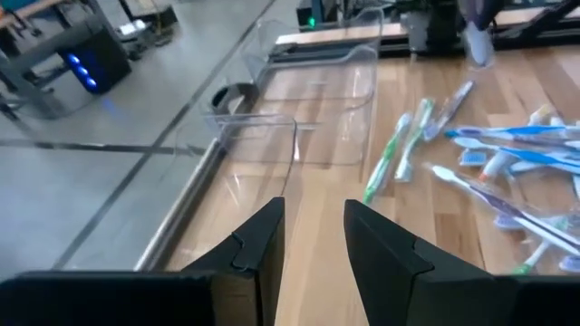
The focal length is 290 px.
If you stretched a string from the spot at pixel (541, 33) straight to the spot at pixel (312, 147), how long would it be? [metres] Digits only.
0.490

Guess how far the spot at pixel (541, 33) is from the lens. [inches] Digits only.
21.4

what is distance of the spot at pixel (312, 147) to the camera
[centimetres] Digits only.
48.3

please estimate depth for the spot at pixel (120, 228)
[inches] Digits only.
69.5

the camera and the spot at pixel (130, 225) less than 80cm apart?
Nope

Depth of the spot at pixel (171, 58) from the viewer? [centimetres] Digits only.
352.3

